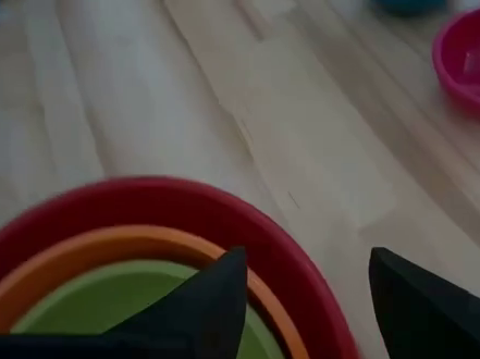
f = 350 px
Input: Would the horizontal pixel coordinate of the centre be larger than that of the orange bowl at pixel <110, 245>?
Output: Yes
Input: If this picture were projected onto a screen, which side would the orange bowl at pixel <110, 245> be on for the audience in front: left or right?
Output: Left
